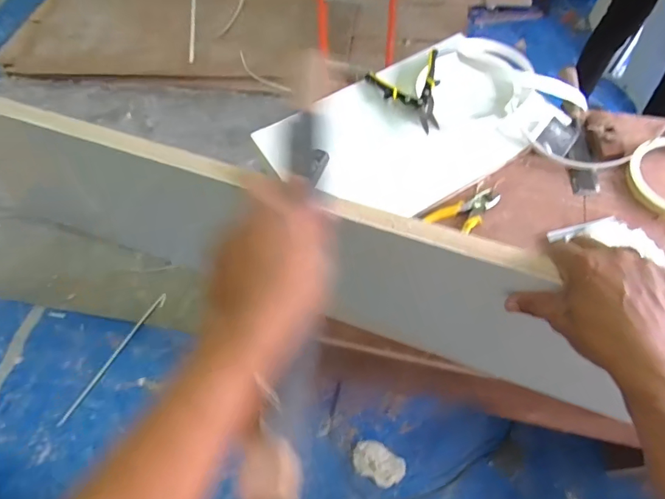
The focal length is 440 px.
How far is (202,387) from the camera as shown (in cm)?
28.2

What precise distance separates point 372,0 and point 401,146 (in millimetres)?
1692

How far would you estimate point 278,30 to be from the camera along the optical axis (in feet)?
7.21

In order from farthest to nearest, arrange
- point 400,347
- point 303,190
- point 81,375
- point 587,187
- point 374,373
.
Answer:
point 81,375
point 374,373
point 587,187
point 400,347
point 303,190

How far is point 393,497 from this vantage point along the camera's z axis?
4.240ft

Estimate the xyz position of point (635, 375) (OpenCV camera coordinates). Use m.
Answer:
(0.216, 0.090, 0.293)

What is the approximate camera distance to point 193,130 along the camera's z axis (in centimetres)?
222.8

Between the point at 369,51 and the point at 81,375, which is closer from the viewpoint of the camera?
the point at 81,375

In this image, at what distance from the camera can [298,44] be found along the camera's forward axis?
2.14m

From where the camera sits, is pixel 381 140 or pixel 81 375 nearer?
pixel 381 140

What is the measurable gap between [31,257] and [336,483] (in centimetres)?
147.1

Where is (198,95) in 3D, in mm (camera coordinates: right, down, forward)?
(-655, -761, 2224)

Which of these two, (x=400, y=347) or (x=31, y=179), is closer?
(x=400, y=347)

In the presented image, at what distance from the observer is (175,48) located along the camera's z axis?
228.5cm

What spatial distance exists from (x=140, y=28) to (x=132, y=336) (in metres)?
1.66

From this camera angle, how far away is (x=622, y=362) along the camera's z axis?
30.0cm

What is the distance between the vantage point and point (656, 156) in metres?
0.84

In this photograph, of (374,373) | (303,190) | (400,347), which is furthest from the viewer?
(374,373)

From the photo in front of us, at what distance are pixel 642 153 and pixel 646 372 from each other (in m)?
0.69

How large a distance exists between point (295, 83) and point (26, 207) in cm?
123.9

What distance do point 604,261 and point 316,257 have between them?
0.23 metres

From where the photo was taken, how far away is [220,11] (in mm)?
2307

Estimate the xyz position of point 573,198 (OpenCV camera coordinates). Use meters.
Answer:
(0.470, -0.100, 0.810)
